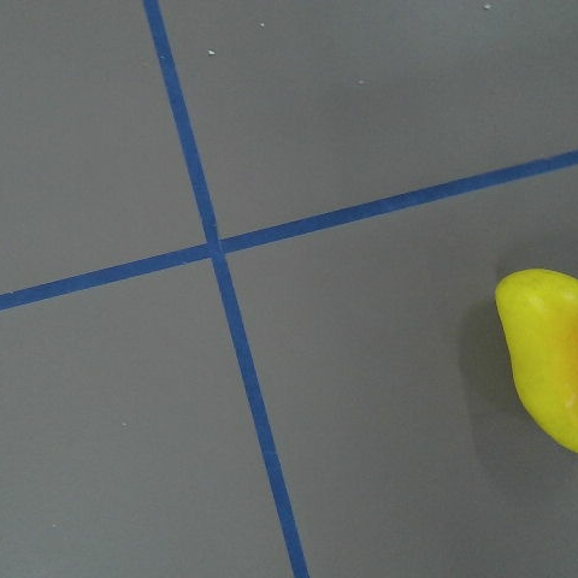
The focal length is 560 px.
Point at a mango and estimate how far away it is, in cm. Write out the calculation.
Location: (559, 360)
Edge pixels: (548, 270), (548, 435)
Span in the image = 435 − 270 = 165 px
Real span ≈ 10.7 cm
Distance = focal length × real span / span in the image = 560 × 10.7 / 165 = 36.3 cm
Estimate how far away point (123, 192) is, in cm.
38.8
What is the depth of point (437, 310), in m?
0.390
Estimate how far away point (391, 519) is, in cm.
38.6
